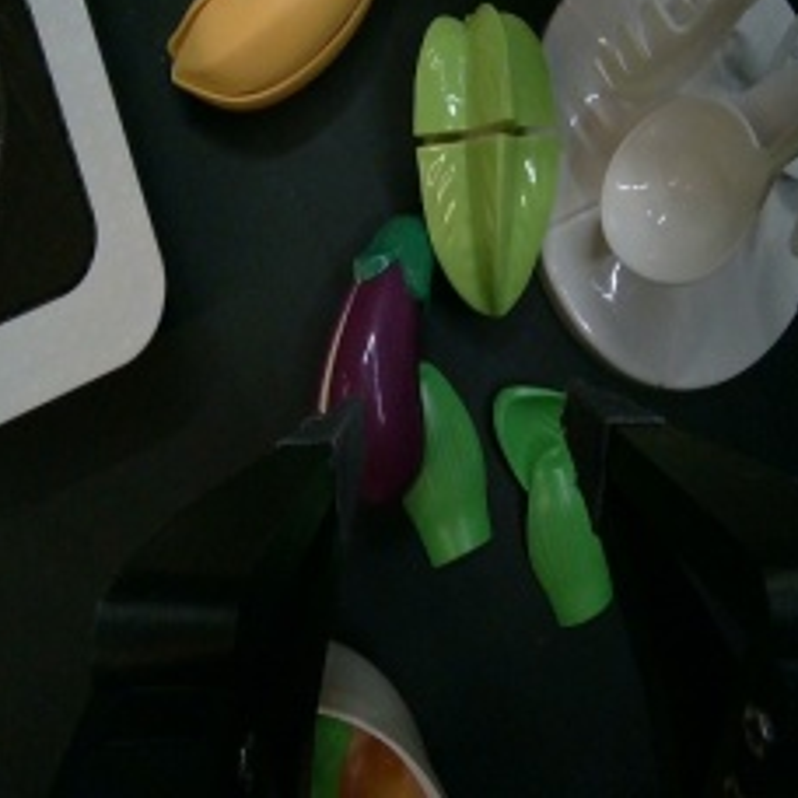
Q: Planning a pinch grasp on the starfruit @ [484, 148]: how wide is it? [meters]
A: 0.048 meters
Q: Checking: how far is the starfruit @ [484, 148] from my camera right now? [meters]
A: 0.176 meters
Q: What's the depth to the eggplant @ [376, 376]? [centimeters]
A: 17.8 centimeters
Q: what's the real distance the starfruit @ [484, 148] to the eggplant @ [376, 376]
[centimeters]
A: 6.5 centimeters
